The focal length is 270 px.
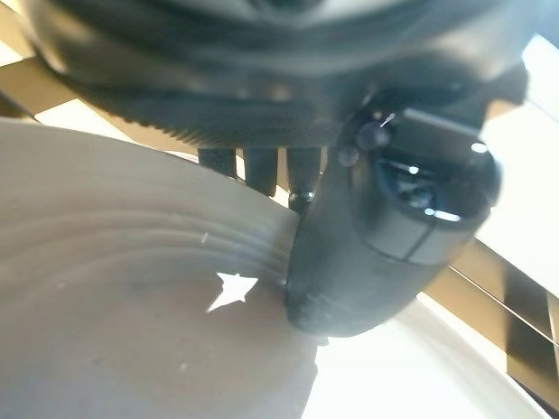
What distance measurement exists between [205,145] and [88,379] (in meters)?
0.077

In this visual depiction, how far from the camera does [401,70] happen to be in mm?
46

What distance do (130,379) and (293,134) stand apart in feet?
0.289

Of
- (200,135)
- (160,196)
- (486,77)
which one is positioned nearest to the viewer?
(486,77)

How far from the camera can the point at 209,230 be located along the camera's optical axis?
0.110m

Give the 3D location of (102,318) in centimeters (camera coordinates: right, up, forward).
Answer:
(-5.9, -3.6, 9.3)

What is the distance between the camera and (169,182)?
10.2 cm

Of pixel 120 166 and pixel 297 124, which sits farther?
pixel 120 166

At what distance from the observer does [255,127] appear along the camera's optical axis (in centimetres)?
6.7

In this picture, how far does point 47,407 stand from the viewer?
0.073 m

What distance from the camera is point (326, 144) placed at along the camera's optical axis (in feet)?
0.229

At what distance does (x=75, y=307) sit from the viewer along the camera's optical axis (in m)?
0.091

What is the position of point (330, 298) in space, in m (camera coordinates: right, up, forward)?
(0.014, -0.024, 0.072)

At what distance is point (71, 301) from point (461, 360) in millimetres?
152

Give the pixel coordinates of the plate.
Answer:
(127, 339)

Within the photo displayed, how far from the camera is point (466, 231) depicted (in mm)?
47

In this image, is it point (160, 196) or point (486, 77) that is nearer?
point (486, 77)
